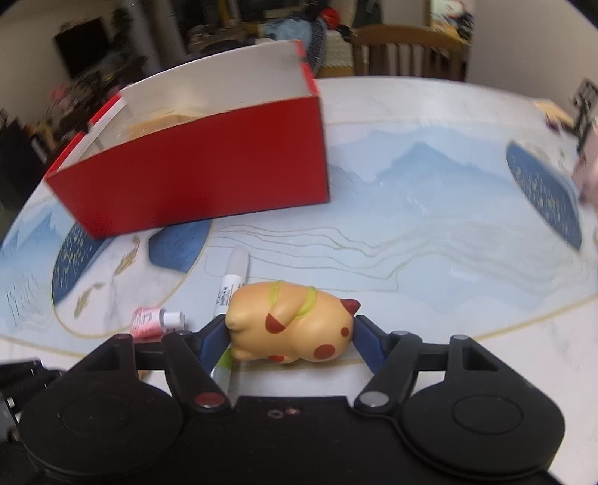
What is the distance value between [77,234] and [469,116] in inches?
23.45

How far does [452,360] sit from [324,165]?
18.1 cm

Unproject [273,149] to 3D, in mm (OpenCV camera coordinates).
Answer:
(-15, -79, 199)

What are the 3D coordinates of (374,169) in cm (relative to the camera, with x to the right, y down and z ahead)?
(8.4, -8.9, 27.3)

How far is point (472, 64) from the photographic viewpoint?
68.6 cm

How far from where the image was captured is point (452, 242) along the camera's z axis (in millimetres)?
211

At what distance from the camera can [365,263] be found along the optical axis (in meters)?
0.212

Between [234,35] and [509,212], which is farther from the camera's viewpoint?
[234,35]

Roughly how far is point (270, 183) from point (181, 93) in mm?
247

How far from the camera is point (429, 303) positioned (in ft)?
0.608

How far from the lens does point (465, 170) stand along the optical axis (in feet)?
0.850

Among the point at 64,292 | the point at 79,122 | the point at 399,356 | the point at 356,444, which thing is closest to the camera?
the point at 356,444

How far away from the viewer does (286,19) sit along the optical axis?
1412mm

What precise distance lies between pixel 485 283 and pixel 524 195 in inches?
5.73

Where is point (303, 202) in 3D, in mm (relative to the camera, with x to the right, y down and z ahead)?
(9, -47, 251)

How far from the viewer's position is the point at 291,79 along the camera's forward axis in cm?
32.8

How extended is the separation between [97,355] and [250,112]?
0.549 ft

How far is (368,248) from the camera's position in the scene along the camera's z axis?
220 mm

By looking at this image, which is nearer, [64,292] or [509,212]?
[509,212]

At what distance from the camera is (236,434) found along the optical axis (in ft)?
0.151

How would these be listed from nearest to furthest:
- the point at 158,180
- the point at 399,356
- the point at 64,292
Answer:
1. the point at 399,356
2. the point at 158,180
3. the point at 64,292

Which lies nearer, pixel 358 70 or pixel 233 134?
pixel 233 134

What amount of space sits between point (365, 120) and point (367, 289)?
248mm
